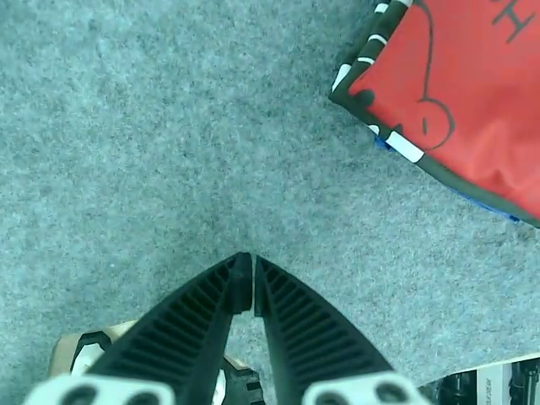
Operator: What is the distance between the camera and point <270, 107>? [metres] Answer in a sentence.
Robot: Point <270, 107> sits about 0.227 m away.
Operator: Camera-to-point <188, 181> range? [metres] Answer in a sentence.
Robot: I'd estimate 0.235 m.
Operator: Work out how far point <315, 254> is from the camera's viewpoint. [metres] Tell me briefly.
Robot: Somewhere near 0.252 m.
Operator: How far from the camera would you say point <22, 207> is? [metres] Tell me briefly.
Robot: 0.230 m or so.
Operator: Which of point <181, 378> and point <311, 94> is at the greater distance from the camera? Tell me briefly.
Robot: Point <311, 94>.
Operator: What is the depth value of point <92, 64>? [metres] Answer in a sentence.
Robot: I'd estimate 0.213 m.
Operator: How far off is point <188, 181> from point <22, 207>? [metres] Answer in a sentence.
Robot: I get 0.101 m.
